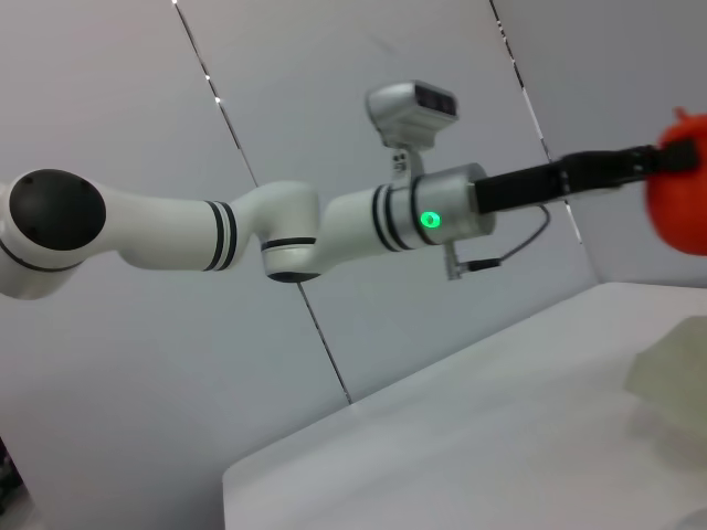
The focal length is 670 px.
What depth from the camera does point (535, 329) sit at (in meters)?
0.905

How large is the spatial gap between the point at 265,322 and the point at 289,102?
0.963ft

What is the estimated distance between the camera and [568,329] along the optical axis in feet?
2.797

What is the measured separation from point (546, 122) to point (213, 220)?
0.590 meters

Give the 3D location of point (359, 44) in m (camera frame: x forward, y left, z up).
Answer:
(0.907, 0.002, 0.300)

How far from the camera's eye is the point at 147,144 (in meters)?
0.834

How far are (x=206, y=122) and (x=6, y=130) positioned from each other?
22.9cm

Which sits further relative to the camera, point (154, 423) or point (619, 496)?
point (154, 423)

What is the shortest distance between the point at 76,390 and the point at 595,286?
73.0 centimetres

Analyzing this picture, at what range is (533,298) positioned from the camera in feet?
3.222

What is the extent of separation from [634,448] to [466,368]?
35.3cm

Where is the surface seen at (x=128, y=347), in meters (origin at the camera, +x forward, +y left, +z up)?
(0.851, 0.294, -0.102)

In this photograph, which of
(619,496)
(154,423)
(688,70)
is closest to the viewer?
(619,496)

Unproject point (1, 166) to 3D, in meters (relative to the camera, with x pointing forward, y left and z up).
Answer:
(0.793, 0.422, 0.118)

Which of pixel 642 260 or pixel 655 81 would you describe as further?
pixel 642 260

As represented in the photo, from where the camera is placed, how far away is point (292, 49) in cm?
88.0

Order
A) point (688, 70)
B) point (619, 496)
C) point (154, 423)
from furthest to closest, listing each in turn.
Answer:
point (154, 423), point (688, 70), point (619, 496)

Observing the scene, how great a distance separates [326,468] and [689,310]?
43.8cm

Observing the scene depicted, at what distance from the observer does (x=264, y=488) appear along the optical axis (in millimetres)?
741

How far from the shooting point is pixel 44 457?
2.729 feet

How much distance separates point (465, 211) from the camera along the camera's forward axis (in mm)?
492

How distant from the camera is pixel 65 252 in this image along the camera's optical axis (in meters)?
0.474

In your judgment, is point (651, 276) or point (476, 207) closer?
point (476, 207)
